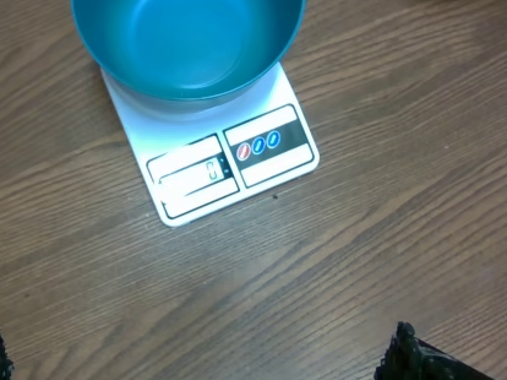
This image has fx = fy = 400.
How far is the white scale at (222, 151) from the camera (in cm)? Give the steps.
True size ≈ 15.1 cm
Edges: (133, 153), (291, 90)
Size in the image = sqrt((291 - 133)^2 + (153 - 90)^2) = 170 px
Depth = focal length * true size / size in the image = 400 * 15.1 / 170 = 35.5 cm
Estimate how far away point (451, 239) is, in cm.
36.1
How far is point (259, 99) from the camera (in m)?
0.352
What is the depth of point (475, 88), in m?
0.378
